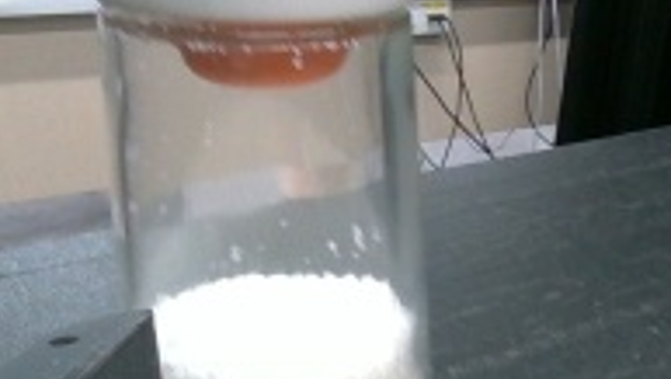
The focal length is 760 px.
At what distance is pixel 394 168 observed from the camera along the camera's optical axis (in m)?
0.14

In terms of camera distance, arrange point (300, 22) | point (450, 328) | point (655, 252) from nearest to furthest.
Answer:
point (300, 22)
point (450, 328)
point (655, 252)

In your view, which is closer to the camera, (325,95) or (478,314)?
(325,95)

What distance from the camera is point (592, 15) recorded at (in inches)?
59.99

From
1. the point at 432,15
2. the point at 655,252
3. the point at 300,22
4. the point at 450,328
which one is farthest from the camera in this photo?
the point at 432,15

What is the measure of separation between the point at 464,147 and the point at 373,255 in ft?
5.88

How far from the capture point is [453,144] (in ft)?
6.19

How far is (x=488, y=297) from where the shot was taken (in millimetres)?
234

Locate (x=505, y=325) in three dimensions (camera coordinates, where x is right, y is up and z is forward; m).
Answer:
(0.051, -0.040, 0.218)

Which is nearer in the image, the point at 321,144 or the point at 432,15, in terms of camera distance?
the point at 321,144

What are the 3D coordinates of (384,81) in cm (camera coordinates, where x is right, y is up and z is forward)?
(0.9, 1.8, 13.2)

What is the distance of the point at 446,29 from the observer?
1.75 m

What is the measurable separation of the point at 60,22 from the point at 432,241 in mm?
1355

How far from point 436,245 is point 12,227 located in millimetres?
2167

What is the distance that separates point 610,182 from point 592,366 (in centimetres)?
14.1

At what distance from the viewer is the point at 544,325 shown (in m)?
0.22

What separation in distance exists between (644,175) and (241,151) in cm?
25.2

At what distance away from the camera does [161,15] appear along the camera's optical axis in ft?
0.39

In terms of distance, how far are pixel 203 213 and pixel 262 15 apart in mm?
34

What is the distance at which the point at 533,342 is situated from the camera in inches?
8.27

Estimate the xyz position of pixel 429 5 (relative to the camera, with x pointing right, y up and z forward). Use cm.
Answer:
(21.4, 40.4, 171.6)

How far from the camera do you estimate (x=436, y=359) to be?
8.02 inches
